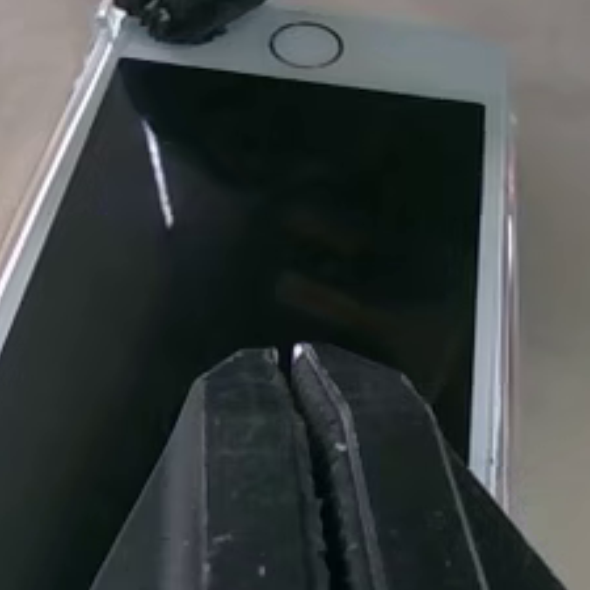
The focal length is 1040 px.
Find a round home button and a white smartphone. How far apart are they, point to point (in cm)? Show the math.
Round home button: pixel (305, 45), depth ≈ 14.7 cm
White smartphone: pixel (287, 182), depth ≈ 13.3 cm
Difference in the image plane ≈ 2.2 cm
Depth difference = 14.7 - 13.3 = 1.4 cm
Straight-line distance = √(difference in the image plane² + depth difference²) = √(2.2² + 1.4²) = 2.6 cm
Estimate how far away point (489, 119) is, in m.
0.14
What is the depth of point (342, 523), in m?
0.07
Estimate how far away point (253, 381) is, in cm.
8.8
